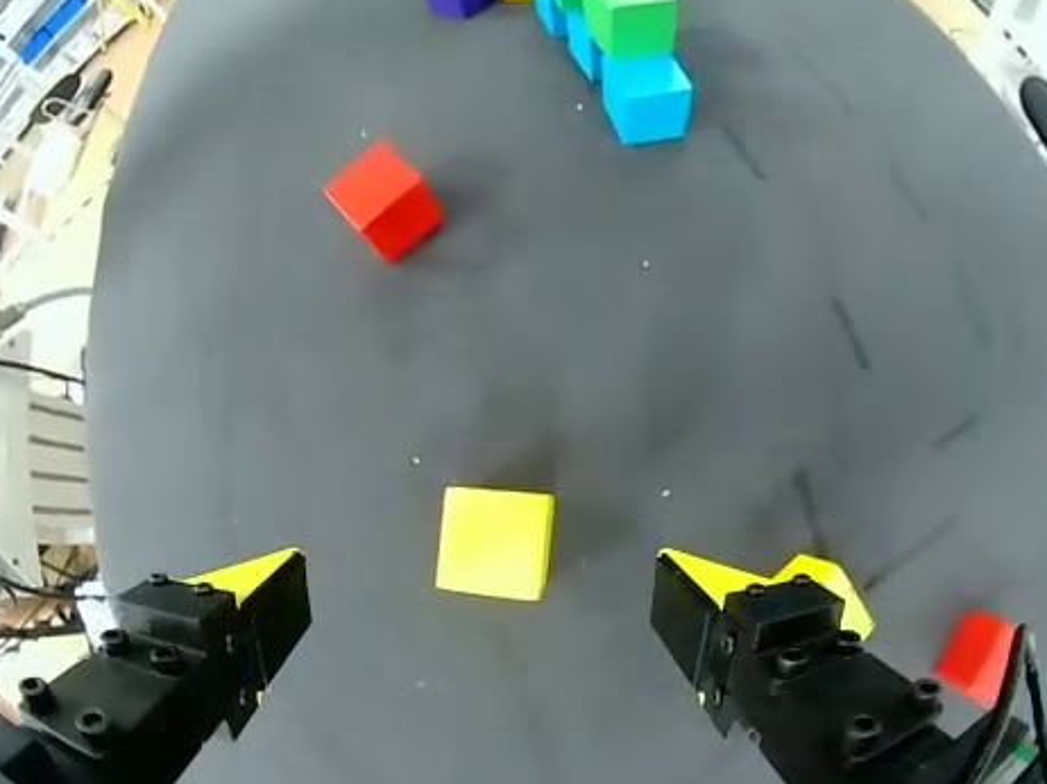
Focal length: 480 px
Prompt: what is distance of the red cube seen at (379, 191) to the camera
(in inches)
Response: 6.3 inches

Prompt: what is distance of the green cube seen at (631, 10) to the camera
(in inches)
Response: 5.1 inches

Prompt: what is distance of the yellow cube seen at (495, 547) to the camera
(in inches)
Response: 5.0 inches

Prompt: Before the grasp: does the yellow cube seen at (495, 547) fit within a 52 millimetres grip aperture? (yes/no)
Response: yes

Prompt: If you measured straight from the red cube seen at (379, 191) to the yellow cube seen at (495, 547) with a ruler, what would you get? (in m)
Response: 0.127 metres

